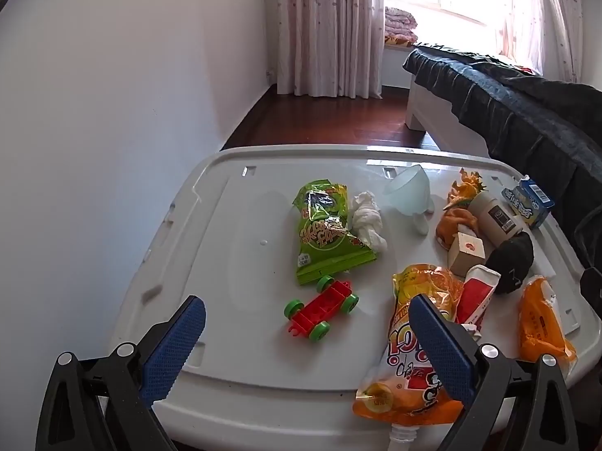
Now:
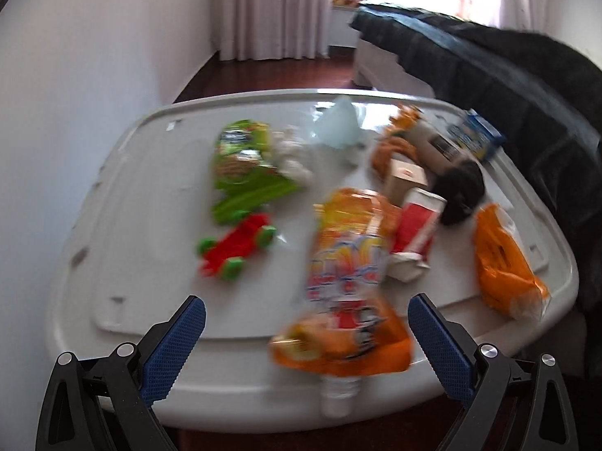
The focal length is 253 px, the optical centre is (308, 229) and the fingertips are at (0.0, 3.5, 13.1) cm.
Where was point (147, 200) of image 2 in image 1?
[226, 250]
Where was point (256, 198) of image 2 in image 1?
[339, 265]
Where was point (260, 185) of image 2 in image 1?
[343, 252]
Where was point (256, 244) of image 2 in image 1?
[340, 311]
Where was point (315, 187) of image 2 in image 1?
[388, 255]
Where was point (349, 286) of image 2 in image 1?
[422, 354]
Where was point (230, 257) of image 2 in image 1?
[318, 322]
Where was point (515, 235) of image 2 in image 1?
[555, 306]
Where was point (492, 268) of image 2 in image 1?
[532, 336]
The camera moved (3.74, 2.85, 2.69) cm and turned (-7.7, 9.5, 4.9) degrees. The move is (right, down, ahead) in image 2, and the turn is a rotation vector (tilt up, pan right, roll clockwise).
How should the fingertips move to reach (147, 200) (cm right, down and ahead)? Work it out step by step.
In image 1: (226, 250)
Lens distortion: too large to triangulate
Estimated depth ≈ 23.2 cm
Right of the camera ≈ -17.5 cm
Down from the camera ≈ -3.1 cm
From the fingertips = (right, down, depth) - fingertips = (-17.5, -3.1, 23.2) - (0.0, 3.5, 13.1) = (-17.5, -6.6, 10.1) cm
Between the fingers? no
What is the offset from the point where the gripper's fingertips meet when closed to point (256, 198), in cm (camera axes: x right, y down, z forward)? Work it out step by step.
In image 1: (339, 265)
Lens distortion: small
Corrected for the turn = (339, 265) rotated by (7.7, -9.5, -4.9) degrees = (298, 230)
Shift in x = 298 - 256 = 42 px
Pixels from centre = 298 - 308 = -10 px
Depth = (focal length * move right - pixels from centre * move ahead) / shift = (253 * 3.74 - (-10) * 2.69) / 42 = (946.22 - (-26.9)) / 42 = 973.12 / 42 = 23.2 cm
Right of the camera = (x - centre x) * depth / focal length = (256 - 308) * 23.2 / 253 = -4.8 cm
Down from the camera = (y - centre y) * depth / focal length = (198 - 229) * 23.2 / 253 = -2.8 cm
From the fingertips = (right, down, depth) - fingertips = (-4.8, -2.8, 23.2) - (0.0, 3.5, 13.1) = (-4.8, -6.3, 10.1) cm
Between the fingers? no
